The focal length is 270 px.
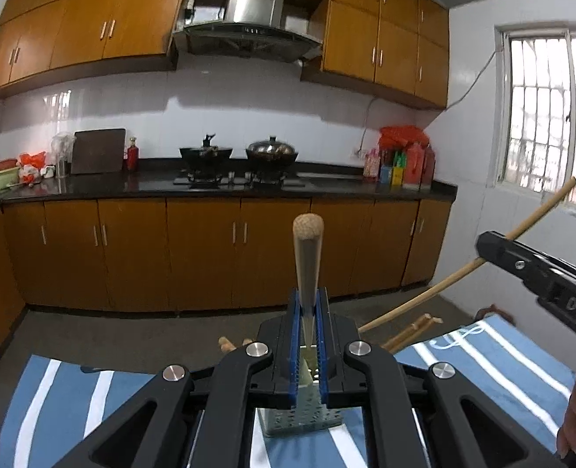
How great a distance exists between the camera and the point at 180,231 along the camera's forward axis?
129.6 centimetres

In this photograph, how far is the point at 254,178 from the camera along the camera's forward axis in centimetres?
151.1

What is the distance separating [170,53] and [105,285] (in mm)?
1346

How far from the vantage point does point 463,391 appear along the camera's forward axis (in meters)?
0.05

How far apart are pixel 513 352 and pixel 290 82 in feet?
6.43

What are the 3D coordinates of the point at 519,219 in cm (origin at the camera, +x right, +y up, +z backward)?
(145.8, 8.5, -125.0)

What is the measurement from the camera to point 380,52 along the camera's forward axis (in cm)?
143.9

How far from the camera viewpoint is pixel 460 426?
0.128 ft

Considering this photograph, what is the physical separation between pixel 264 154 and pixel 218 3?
1229mm

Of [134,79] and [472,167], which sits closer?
[134,79]

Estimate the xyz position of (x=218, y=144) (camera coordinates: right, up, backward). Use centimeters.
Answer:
(-48.1, 59.9, -172.7)

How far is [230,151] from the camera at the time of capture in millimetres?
1464

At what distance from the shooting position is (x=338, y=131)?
194.3 centimetres

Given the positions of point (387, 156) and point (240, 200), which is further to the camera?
point (387, 156)

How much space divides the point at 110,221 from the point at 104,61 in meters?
0.93

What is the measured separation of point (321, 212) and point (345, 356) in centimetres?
144.1

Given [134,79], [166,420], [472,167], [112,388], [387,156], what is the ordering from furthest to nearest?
[387,156], [472,167], [134,79], [112,388], [166,420]

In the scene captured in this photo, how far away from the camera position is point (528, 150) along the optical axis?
1.26m

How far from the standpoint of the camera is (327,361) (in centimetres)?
7.2

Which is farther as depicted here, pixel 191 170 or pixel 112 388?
pixel 191 170

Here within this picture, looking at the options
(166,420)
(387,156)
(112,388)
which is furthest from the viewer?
(387,156)

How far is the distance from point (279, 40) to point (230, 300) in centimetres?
151.3

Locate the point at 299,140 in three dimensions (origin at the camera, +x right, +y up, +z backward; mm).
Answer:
(75, 680, -1880)
